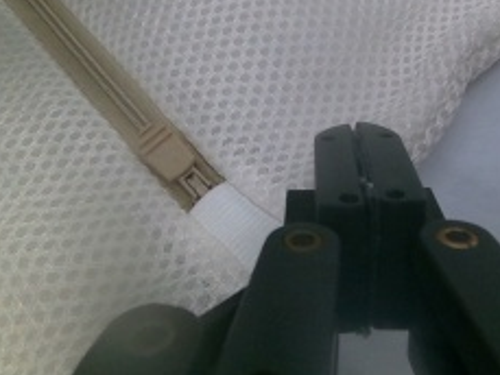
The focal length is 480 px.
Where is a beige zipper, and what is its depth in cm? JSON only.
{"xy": [108, 86], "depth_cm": 12.9}
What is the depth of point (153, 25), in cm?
14.4
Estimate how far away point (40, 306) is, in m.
0.090
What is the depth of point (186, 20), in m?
0.148
